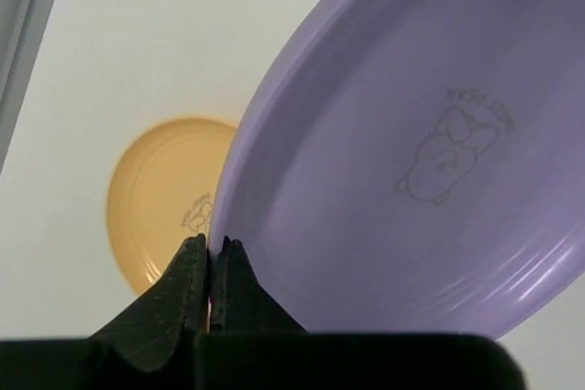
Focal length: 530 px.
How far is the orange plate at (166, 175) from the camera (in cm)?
51.5
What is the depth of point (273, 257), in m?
0.167
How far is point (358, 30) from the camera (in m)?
0.131
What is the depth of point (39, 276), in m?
0.585
